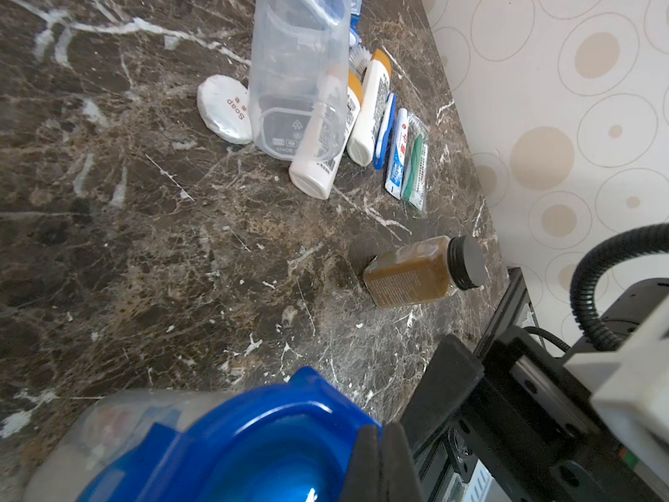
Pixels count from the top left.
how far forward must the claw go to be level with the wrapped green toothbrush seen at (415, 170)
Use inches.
Estimated 13.6 inches.
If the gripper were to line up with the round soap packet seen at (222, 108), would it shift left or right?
Left, I think.
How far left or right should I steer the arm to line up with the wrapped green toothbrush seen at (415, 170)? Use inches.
1.9 inches right to line up with the wrapped green toothbrush seen at (415, 170).
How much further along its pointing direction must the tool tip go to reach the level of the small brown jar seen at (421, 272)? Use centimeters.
Around 18.4 centimeters forward.
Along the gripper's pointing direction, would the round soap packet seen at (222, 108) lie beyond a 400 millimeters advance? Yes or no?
no
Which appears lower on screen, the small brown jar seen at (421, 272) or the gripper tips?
The gripper tips are lower in the picture.
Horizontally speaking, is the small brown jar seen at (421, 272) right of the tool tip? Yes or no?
yes
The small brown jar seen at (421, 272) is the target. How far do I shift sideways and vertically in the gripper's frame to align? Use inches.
The sideways and vertical offset from the gripper's axis to the small brown jar seen at (421, 272) is 1.5 inches right and 2.1 inches down.
